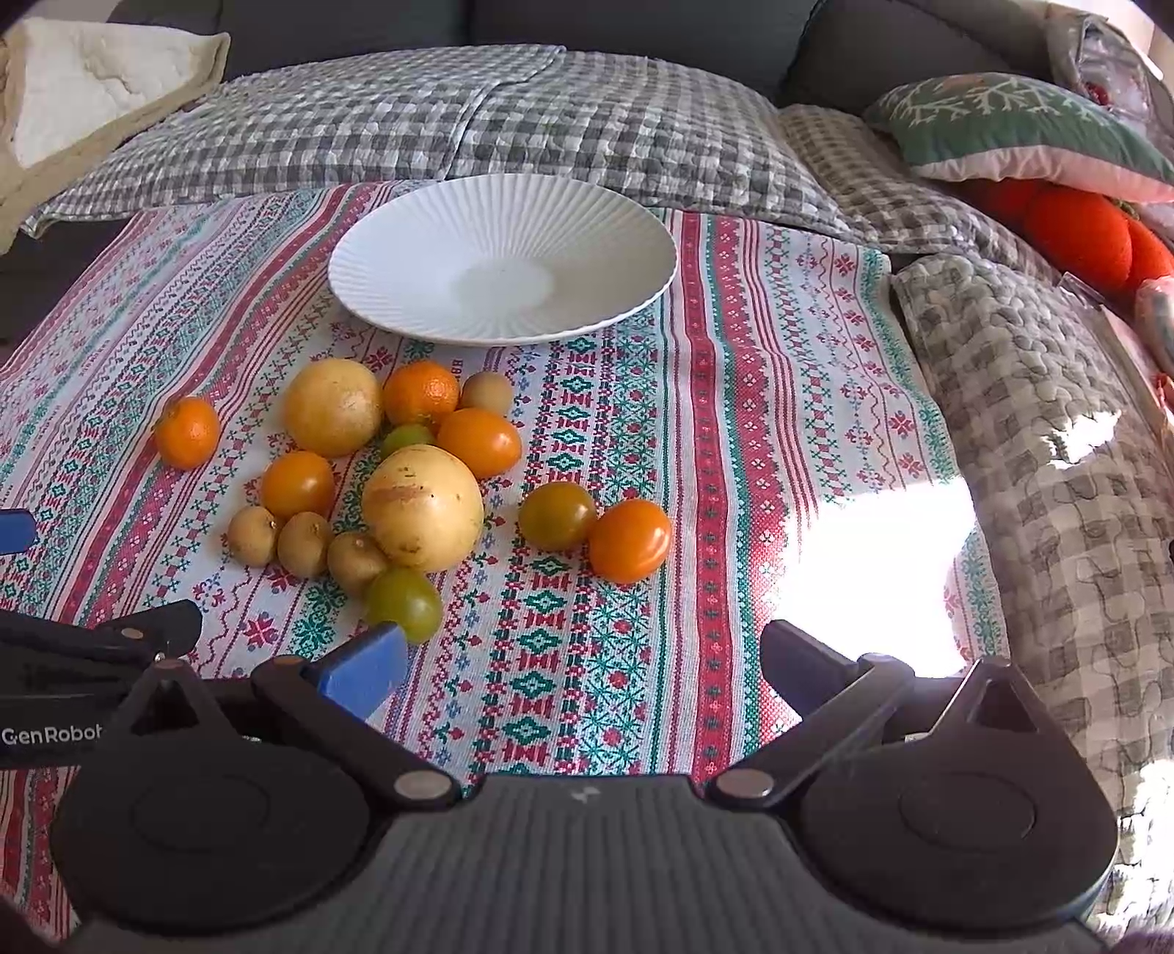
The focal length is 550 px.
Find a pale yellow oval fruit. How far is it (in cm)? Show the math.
Position in the image: (424, 507)
Endpoints: (385, 458), (463, 559)
Size in pixels = sqrt((463 - 385)**2 + (559 - 458)**2) = 128 px
Physical size ~ 4.8 cm
Depth = focal length * physical size / size in pixels = 550 * 4.8 / 128 = 20.6 cm
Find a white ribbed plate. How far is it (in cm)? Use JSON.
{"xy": [412, 243], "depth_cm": 32.4}
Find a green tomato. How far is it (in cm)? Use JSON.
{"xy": [403, 602], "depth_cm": 18.8}
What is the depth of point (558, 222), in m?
0.348
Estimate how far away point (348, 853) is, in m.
0.042
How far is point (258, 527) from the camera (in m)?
0.201
